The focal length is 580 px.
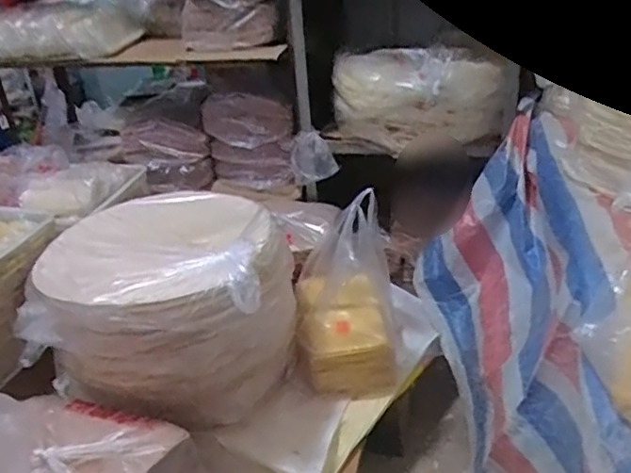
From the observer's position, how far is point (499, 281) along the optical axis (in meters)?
1.645

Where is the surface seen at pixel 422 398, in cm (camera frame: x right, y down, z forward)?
(36.2, 54.7, 196.9)

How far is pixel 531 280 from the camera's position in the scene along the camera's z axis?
1.546 m

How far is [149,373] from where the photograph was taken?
4.189 feet

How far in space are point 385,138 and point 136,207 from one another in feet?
2.603

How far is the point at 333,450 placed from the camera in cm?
135.1

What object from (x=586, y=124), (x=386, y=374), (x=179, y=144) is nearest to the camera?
(x=586, y=124)

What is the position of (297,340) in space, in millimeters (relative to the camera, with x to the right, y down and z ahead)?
(-48, 274, 1528)

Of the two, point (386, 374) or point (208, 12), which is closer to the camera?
point (386, 374)

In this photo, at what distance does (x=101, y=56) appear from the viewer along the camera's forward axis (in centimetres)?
198.8

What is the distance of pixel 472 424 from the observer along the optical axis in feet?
4.995

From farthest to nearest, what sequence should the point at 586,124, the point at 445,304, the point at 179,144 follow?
the point at 179,144 → the point at 445,304 → the point at 586,124

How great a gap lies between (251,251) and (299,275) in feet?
1.504

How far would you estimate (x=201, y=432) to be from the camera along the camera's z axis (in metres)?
1.353

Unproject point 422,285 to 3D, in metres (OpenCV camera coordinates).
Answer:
(0.336, 0.155, 1.824)

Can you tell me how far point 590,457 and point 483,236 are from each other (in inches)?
36.67

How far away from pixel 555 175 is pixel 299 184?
89.6cm

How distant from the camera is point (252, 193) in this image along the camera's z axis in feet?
6.868

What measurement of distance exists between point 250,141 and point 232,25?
39.3 centimetres

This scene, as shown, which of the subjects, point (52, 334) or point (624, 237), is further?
point (52, 334)

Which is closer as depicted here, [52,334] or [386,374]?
[52,334]

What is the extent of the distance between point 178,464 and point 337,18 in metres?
1.427

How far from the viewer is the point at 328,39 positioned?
187.6 cm
